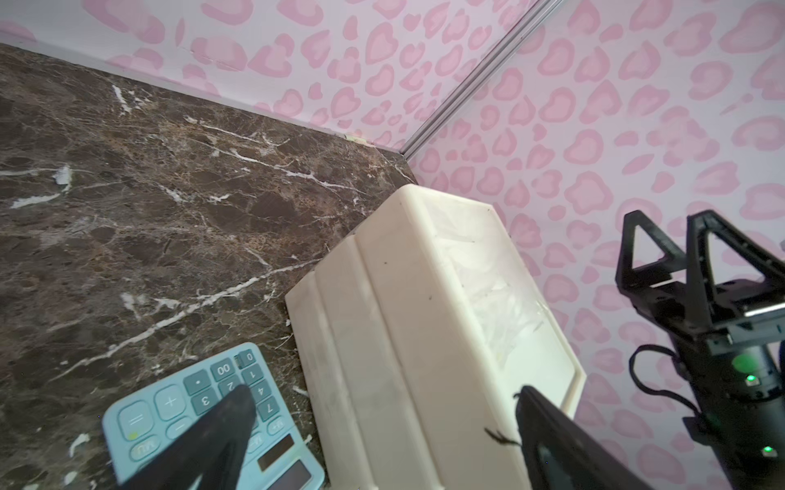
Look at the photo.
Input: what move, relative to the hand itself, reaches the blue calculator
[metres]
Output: 0.181 m left; 0.118 m down; 0.067 m forward.
